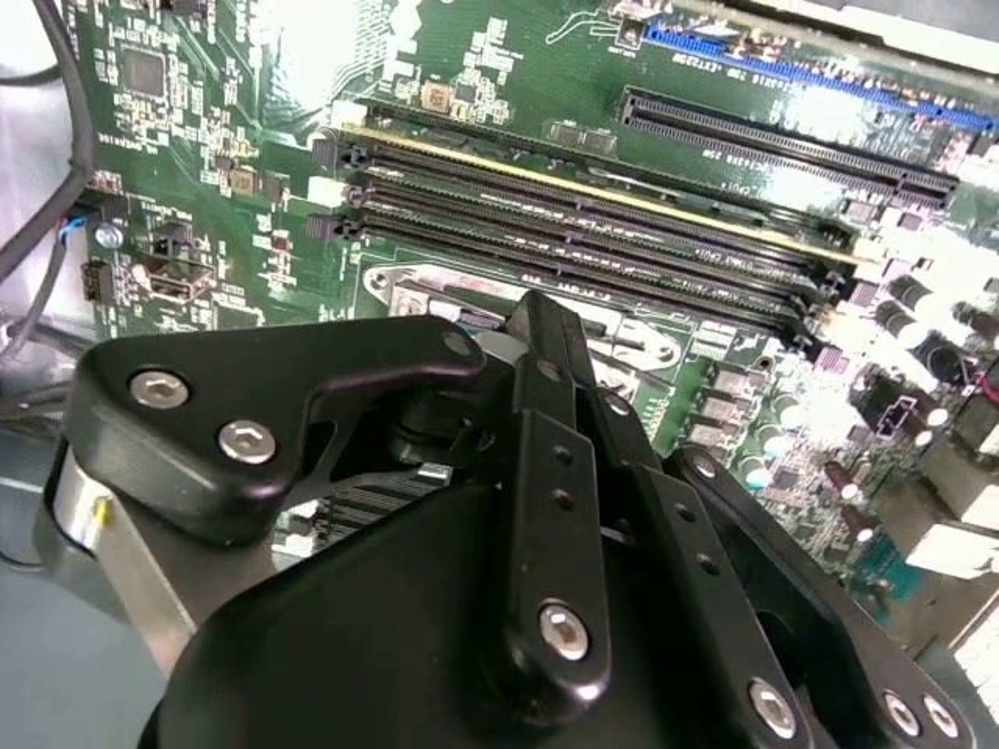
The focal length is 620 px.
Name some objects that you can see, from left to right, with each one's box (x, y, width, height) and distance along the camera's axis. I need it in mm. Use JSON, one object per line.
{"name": "black cable", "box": [0, 0, 95, 284], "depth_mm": 170}
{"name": "black cable", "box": [0, 64, 61, 23], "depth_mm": 179}
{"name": "black cable", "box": [0, 417, 61, 26], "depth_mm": 261}
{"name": "black cable", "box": [0, 399, 66, 24], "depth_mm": 246}
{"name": "black cable", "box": [6, 318, 86, 41], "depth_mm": 236}
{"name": "green computer motherboard", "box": [64, 0, 935, 615], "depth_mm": 169}

